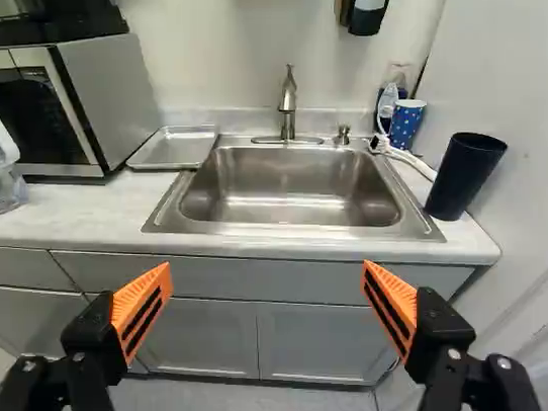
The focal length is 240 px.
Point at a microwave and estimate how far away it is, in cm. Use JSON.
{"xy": [74, 101], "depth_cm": 53.0}
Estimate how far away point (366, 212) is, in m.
0.770
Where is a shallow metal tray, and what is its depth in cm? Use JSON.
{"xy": [177, 147], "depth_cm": 83.7}
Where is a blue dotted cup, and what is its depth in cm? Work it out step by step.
Pixel: (408, 111)
Opposite edges: (392, 120), (419, 126)
Size in pixels = √((419 - 392)² + (126 - 120)²) = 28 px
Real size ≈ 8.2 cm
Distance from the camera = focal length × real size / size in pixels = 240 × 8.2 / 28 = 70.3 cm
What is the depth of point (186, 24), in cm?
76.0
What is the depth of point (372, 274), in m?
0.161
